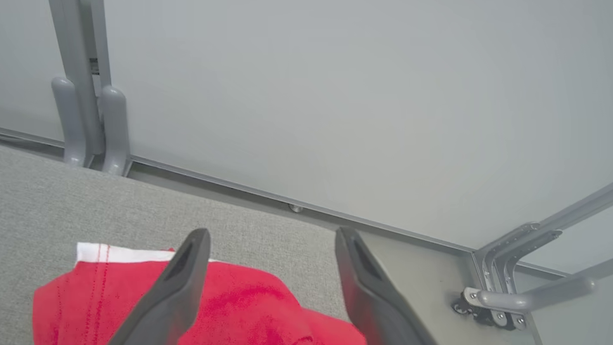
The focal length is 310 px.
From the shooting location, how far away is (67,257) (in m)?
0.226

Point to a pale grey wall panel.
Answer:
(368, 83)

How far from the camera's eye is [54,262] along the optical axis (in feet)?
0.718

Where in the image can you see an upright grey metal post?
[77, 70]

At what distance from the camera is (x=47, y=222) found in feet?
0.787

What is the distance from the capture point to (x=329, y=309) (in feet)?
0.885

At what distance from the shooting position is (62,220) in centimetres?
24.5

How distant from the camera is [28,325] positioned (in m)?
0.182

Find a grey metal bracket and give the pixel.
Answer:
(496,307)
